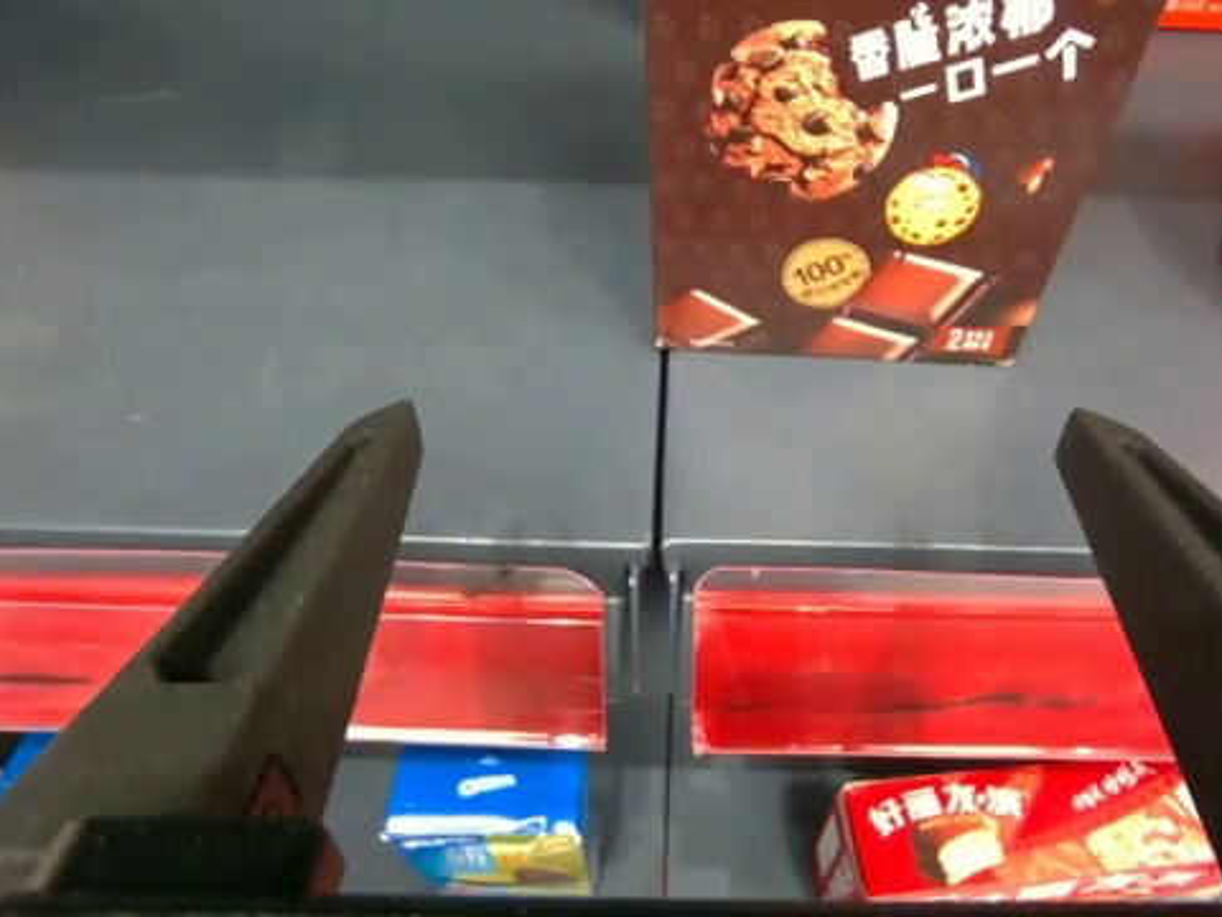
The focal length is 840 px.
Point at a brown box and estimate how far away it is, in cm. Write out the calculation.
Position in the image: (897, 166)
Edges: (653, 182), (1088, 182)
Size in the image = 1088 - 653 = 435 px
True size ≈ 9.3 cm
Depth = focal length × true size / size in the image = 840 × 9.3 / 435 = 18.0 cm
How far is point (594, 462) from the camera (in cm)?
19.7
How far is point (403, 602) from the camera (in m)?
0.175
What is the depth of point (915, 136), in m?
0.170
